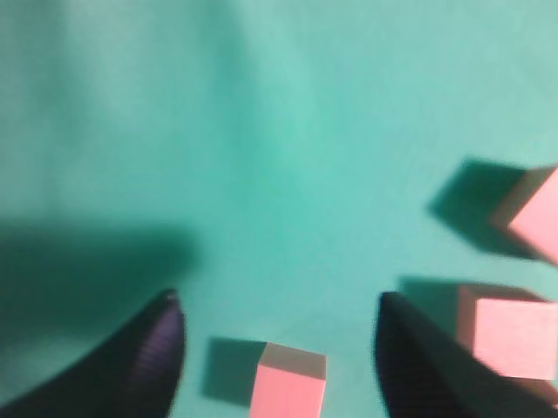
Point to a lone cube, then give the depth in centimetres.
288,383, 20 cm
what depth is pixel 418,334 at
Give it in centimetres. No need to be exact. Reply in plain English.
Around 9 cm.
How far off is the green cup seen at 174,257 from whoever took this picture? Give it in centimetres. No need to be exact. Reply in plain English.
I can't spot any green cup.
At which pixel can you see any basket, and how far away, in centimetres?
I don't see any basket in this image.
